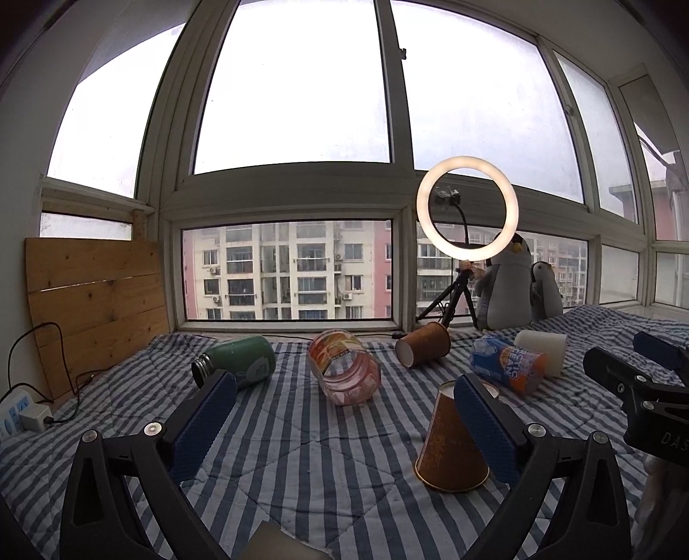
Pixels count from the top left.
Of the spot at pixel <271, 499> and the spot at pixel <362, 282>, the more distant from the viewpoint is the spot at pixel <362, 282>.
In the depth comparison of the spot at pixel <229, 362> and the spot at pixel <310, 269>, the closer one is the spot at pixel <229, 362>.
Seen from the camera, the spot at pixel <504, 243> lies at a depth of 54 cm.
Measured in 3D, the distance from the spot at pixel <504, 243> to the spot at pixel <362, 282> is 41 cm.
In the real scene, the spot at pixel <407, 323> and the spot at pixel <271, 499> are separated by 62 cm, point to point.
